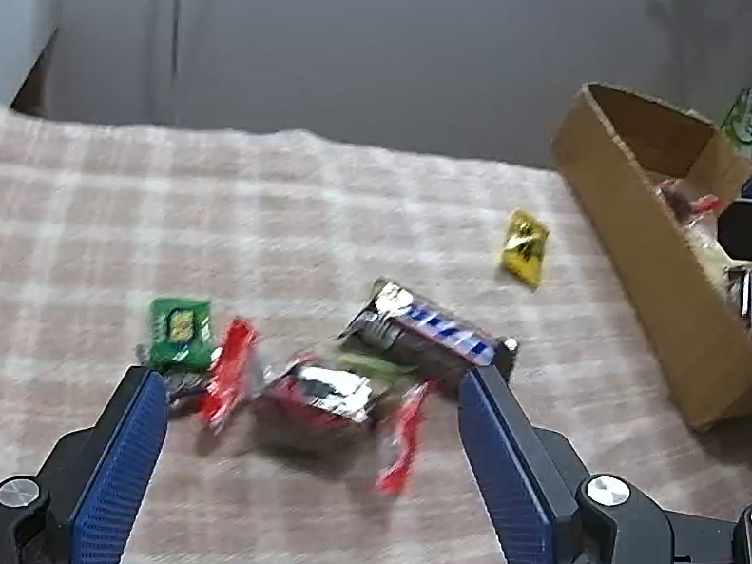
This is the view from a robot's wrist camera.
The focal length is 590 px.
In a per-half count of items, which half's total, right or left, does the green packet located at (180,330) add to?
left
Which side, left or right, should the arm veer to deliberately nudge the cardboard box located at (638,248)?
right
After trading the spots of the brown chocolate bar located at (434,336) and the green packet located at (180,330), which way would the brown chocolate bar located at (434,336) have moved in the picture, left or right?
left
